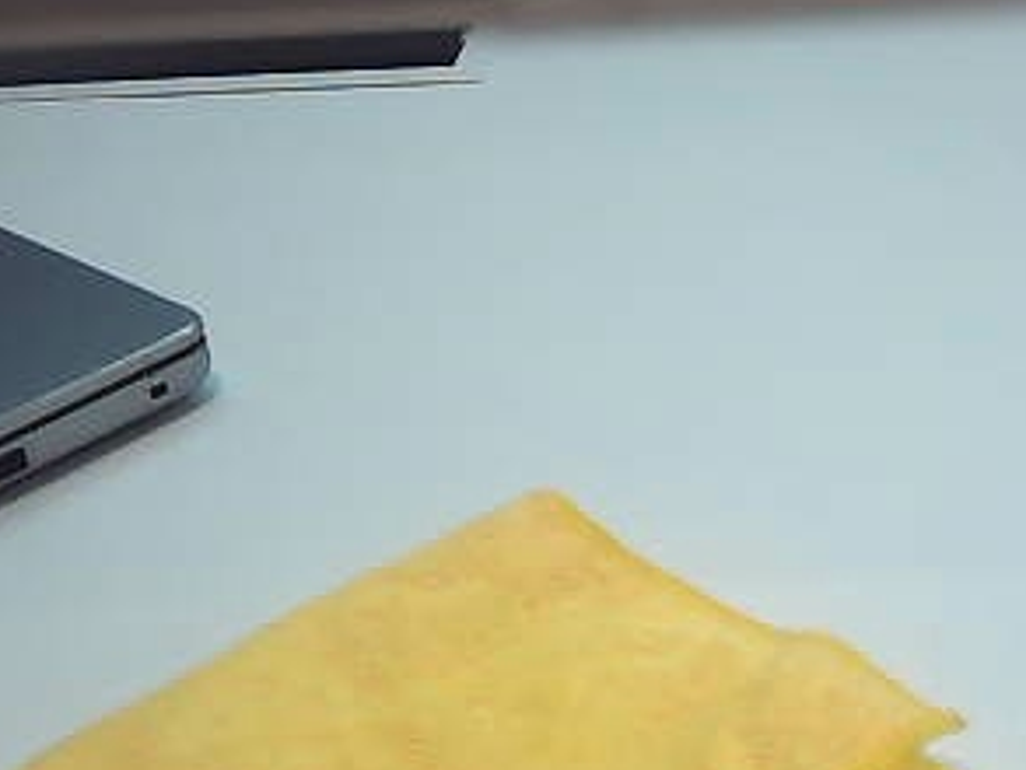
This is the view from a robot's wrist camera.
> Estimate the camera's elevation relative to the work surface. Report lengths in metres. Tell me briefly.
It's 0.208m up.
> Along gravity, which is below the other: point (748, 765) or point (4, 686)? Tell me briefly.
It's point (4, 686).
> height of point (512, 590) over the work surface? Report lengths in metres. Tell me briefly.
It's 0.018m up.
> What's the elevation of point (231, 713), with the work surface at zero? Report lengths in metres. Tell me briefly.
It's 0.020m up.
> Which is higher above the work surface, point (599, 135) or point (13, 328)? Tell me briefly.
It's point (13, 328).
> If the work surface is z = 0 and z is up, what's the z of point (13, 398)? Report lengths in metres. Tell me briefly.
It's 0.021m up.
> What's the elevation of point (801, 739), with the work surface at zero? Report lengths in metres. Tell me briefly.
It's 0.020m up.
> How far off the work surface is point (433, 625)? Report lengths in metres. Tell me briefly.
It's 0.017m up.
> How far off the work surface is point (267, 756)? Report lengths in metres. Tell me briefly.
It's 0.019m up.
